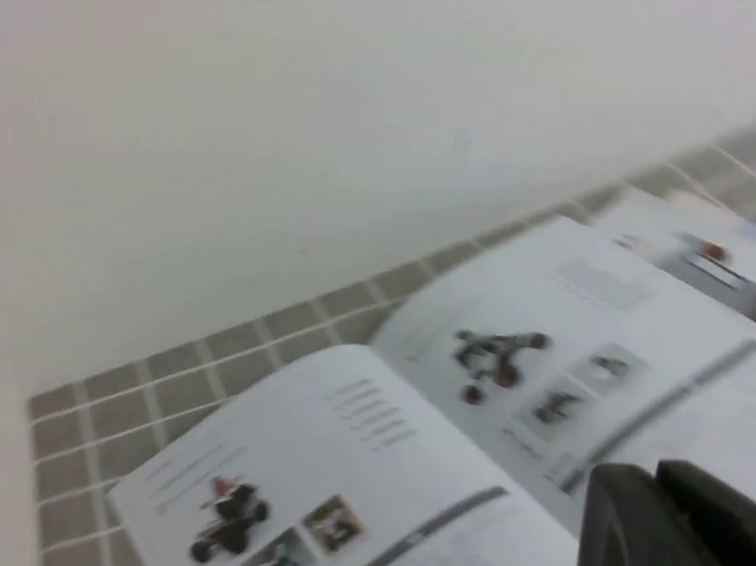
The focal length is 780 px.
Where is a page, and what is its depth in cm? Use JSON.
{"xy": [327, 500], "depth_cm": 48.7}
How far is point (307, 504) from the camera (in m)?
0.488
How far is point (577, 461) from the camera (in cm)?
48.9
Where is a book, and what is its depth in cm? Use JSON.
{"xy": [396, 480], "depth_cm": 48.7}
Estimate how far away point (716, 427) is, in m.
0.495
